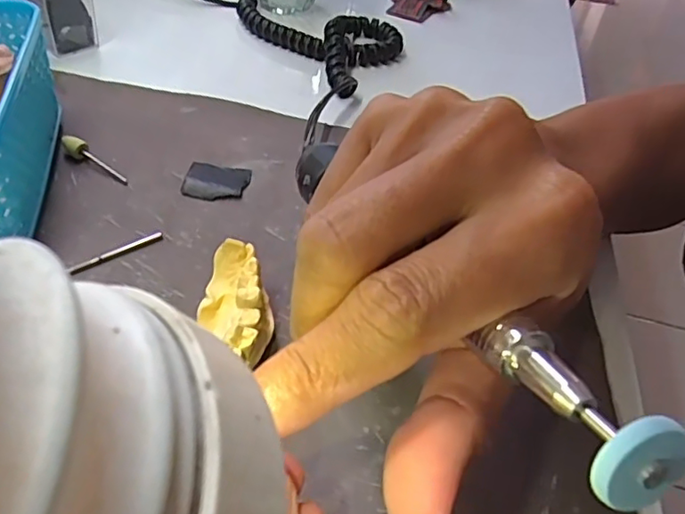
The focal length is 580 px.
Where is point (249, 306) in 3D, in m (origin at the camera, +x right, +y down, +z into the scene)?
(-0.035, 0.019, 0.216)

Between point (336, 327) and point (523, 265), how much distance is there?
0.137 ft

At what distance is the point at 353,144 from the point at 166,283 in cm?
11.8

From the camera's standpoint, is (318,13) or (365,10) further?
(365,10)

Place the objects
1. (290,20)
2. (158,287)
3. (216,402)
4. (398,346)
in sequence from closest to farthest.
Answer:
(216,402) → (398,346) → (158,287) → (290,20)

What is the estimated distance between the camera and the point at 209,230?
0.896ft

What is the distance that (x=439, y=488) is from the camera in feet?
0.418

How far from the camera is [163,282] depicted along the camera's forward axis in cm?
24.6

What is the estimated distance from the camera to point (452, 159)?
13.3 centimetres

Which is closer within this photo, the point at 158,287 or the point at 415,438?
the point at 415,438

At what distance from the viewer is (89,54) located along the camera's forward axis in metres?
0.385

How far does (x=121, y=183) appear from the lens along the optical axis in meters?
0.286

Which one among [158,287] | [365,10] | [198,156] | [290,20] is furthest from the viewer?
[365,10]

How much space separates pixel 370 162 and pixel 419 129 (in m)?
0.015

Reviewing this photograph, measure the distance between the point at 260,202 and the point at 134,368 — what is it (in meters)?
0.235

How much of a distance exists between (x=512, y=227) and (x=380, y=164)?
41 mm

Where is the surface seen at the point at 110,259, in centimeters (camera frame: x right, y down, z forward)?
(-10.2, 0.1, 24.9)

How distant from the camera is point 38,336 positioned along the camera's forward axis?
51 millimetres

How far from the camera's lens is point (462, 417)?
0.137 meters

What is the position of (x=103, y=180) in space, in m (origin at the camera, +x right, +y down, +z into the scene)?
(-0.121, -0.039, 0.285)

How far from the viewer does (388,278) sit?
0.122 metres

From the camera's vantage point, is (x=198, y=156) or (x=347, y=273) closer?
(x=347, y=273)

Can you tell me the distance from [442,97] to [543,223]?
0.045 metres
